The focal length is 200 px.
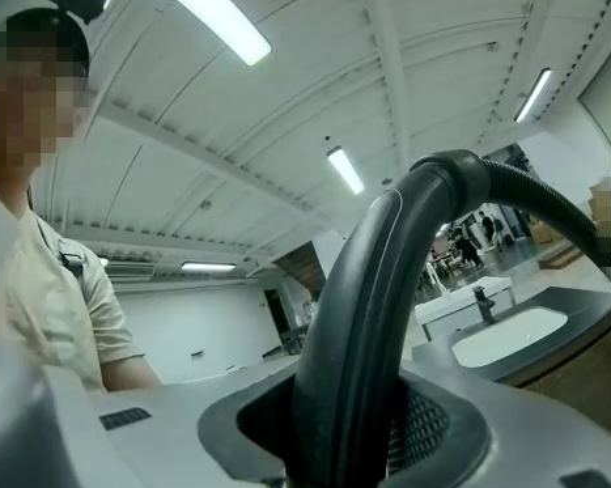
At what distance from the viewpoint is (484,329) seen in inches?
23.34

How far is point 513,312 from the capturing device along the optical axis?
0.565m

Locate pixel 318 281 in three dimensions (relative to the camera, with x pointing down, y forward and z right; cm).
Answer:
(94.6, 488.7, 31.4)

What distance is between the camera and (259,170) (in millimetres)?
2457

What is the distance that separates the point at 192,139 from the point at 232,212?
1410mm

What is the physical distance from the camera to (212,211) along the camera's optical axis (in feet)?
9.333

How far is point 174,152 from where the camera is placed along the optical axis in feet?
5.089

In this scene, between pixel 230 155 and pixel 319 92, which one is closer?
pixel 319 92

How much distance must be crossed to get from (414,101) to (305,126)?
1.356 metres

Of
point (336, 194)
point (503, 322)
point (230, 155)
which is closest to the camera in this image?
point (503, 322)

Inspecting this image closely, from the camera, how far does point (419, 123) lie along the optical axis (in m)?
2.268

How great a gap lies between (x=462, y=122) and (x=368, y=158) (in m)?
1.706

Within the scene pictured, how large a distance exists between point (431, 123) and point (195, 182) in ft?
10.554

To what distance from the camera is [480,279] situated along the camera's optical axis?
4.170 ft

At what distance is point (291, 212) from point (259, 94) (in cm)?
214.6

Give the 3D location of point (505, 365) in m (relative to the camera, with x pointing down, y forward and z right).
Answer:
(0.343, 0.323, 0.554)

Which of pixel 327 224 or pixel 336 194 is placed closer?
pixel 336 194

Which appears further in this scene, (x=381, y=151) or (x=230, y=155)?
(x=381, y=151)

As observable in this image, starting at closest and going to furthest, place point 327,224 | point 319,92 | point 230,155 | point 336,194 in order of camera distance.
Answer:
point 319,92 → point 230,155 → point 336,194 → point 327,224

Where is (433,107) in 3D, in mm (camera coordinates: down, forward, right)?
(-1857, 2018, 1594)

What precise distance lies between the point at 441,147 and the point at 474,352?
144.57 inches

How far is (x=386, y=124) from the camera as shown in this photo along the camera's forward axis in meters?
2.214

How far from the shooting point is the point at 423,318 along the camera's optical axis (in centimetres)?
112.2
